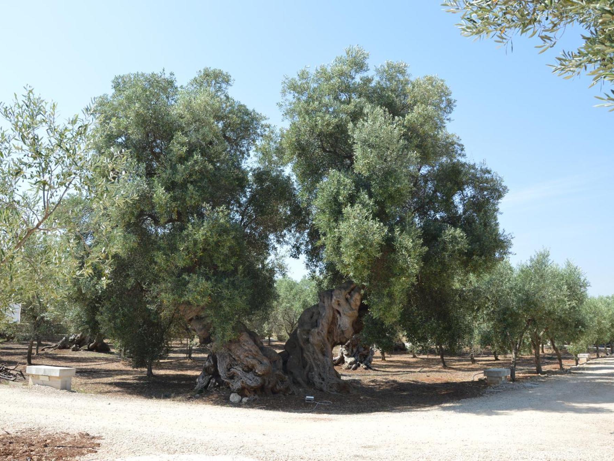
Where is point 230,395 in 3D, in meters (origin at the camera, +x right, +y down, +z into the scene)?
(-2.84, 6.08, 15.95)

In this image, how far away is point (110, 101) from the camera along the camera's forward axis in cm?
1754

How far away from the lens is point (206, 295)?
47.6ft

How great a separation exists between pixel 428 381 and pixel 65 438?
1937cm

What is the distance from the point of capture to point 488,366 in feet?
108

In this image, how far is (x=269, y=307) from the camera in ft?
68.2

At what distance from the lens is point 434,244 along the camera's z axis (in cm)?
1651

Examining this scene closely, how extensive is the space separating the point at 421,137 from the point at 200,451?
1461 centimetres

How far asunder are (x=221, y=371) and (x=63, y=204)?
36.3 feet

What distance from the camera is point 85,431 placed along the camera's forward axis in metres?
8.59

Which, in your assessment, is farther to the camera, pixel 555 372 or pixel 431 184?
pixel 555 372

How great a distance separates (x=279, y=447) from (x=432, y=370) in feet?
80.0

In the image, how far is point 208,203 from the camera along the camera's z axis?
16.4 meters

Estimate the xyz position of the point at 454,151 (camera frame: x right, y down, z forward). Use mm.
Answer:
(6679, -3612, 19949)

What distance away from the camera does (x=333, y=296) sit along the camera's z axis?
17670mm

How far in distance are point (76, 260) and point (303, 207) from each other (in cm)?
1305

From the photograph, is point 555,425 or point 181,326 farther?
point 181,326

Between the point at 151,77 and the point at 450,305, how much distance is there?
16.3 metres

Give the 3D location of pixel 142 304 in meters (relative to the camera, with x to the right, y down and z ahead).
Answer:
(-7.00, 3.16, 18.28)

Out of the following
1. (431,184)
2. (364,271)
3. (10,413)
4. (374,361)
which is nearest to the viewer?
(10,413)

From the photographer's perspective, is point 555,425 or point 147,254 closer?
point 555,425

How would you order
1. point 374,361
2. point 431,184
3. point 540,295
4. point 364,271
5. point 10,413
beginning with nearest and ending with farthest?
point 10,413 < point 364,271 < point 431,184 < point 540,295 < point 374,361

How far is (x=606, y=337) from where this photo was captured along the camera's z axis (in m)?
49.7
